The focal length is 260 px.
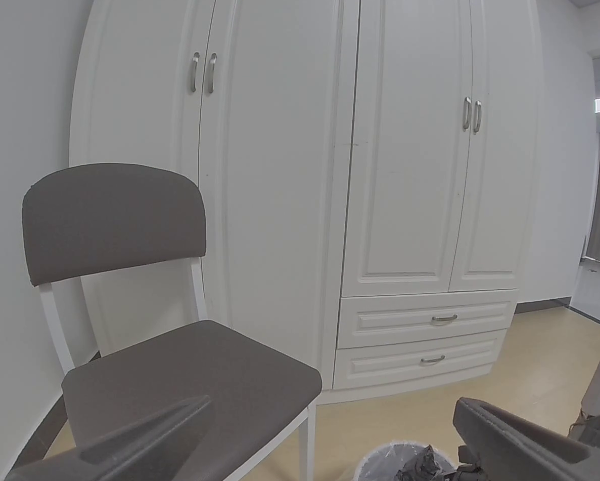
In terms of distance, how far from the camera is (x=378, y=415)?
79.0 centimetres

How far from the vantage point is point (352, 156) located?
704mm

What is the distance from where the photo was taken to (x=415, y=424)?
0.733m

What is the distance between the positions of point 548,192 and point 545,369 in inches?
50.14

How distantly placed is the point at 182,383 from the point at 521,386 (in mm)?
1358

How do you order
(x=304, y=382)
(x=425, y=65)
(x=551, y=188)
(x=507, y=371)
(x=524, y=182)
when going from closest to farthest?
1. (x=304, y=382)
2. (x=425, y=65)
3. (x=524, y=182)
4. (x=507, y=371)
5. (x=551, y=188)

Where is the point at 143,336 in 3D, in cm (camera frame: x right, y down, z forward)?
(-49.1, 28.0, 71.9)

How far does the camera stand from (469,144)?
0.732 m

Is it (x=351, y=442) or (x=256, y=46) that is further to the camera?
(x=351, y=442)

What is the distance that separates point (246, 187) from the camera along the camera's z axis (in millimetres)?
689

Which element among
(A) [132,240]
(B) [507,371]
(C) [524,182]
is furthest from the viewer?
(B) [507,371]

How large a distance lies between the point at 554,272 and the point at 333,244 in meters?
2.179

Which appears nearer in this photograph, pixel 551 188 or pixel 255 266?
pixel 255 266

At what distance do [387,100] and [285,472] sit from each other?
43.37 inches

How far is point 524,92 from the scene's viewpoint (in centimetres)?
71.0

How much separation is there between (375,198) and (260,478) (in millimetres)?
868

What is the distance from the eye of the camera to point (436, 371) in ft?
2.914

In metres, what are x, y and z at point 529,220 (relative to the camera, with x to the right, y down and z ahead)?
(0.897, -0.107, 0.810)

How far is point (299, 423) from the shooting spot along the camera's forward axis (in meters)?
0.401

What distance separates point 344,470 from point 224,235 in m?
0.759

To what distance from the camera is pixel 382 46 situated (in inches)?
25.59

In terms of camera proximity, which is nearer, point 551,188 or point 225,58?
point 225,58

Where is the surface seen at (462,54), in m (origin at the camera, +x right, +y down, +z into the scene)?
(0.505, -0.626, 0.671)
